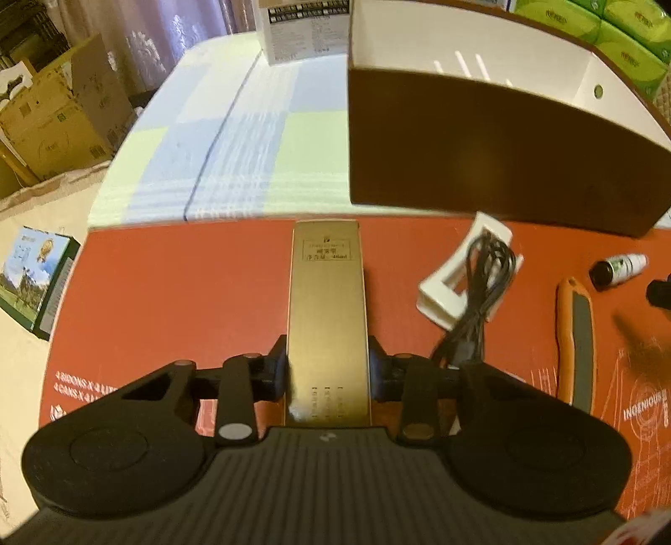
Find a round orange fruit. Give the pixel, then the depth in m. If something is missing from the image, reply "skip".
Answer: skip
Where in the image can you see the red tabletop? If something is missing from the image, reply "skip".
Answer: 189,294
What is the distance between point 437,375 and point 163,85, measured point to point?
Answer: That's roughly 0.516 meters.
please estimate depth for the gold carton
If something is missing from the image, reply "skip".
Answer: 0.126 meters, roughly.
